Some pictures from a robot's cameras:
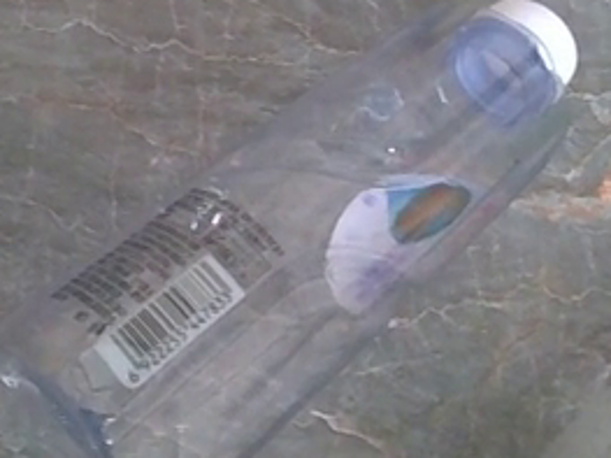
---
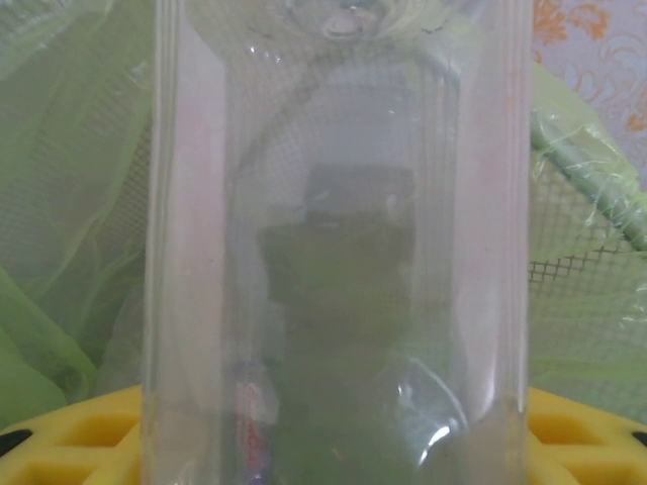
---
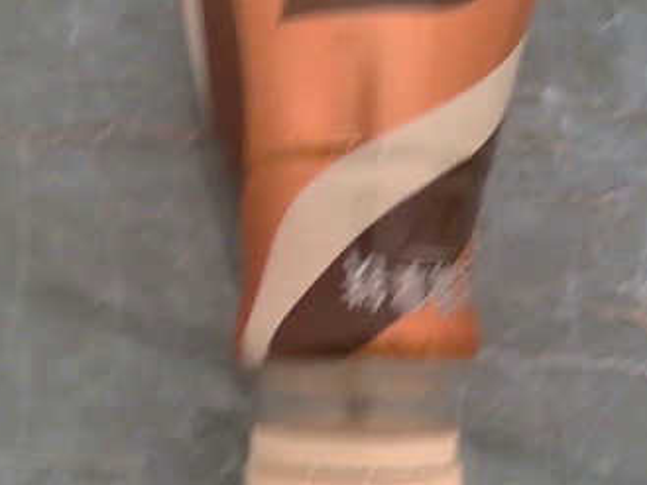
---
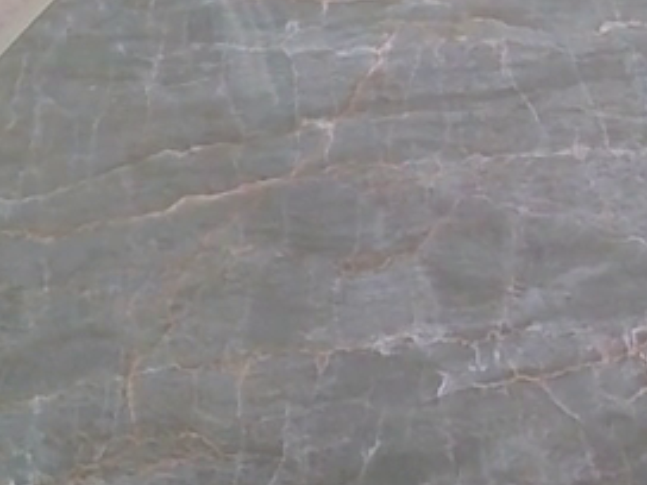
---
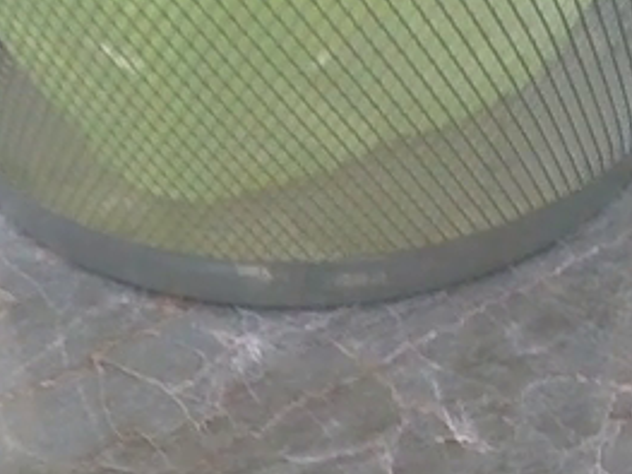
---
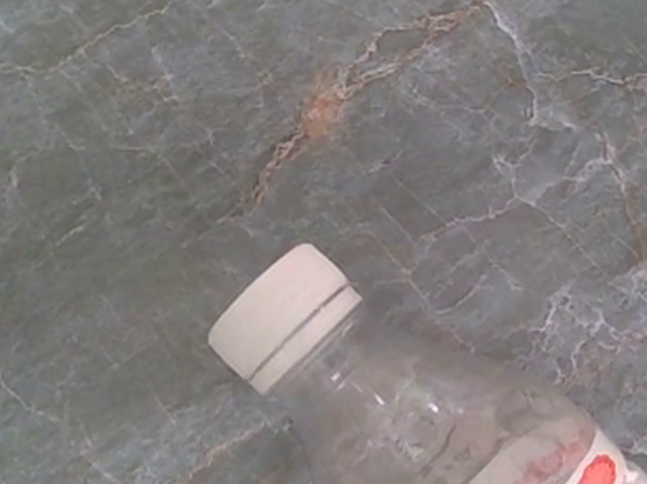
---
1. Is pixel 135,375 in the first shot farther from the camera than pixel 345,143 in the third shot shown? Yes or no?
yes
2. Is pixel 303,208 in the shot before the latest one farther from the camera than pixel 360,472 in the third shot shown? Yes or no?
yes
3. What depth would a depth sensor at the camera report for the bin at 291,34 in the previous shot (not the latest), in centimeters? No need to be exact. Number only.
16
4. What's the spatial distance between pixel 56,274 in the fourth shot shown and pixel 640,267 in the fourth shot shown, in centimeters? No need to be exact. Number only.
15
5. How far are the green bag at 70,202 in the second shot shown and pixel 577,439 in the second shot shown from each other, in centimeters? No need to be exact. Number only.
15
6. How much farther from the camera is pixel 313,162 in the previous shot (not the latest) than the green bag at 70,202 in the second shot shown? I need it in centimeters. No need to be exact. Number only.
5
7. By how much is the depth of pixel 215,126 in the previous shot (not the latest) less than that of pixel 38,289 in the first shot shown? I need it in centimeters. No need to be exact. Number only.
3
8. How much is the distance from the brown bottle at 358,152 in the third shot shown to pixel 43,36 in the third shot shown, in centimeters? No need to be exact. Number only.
8
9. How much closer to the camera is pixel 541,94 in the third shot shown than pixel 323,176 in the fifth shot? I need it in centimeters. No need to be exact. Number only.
3
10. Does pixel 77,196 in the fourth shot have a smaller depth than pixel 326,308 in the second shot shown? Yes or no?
no
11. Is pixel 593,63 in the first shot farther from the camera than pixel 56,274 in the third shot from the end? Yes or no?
yes
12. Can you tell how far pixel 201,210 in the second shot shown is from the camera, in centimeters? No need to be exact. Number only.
6
